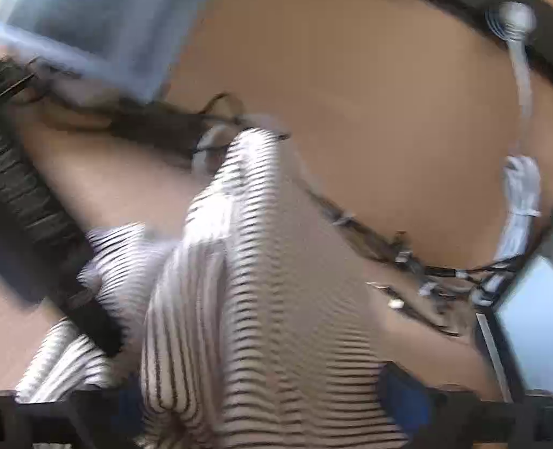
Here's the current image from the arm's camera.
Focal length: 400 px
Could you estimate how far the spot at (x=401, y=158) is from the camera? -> It's about 0.435 m away.
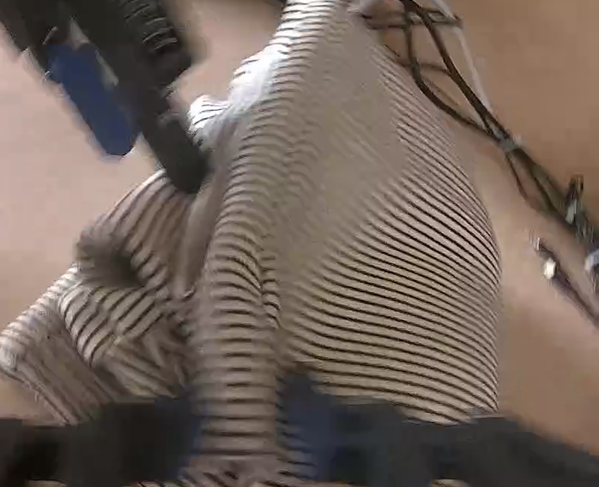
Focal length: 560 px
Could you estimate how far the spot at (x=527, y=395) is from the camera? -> It's about 0.271 m away.
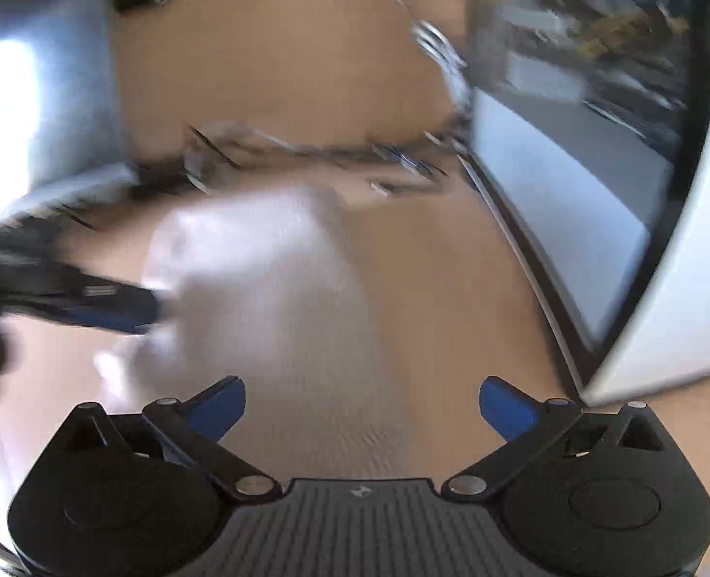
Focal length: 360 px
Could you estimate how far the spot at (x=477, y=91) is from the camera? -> It's about 0.362 m away.
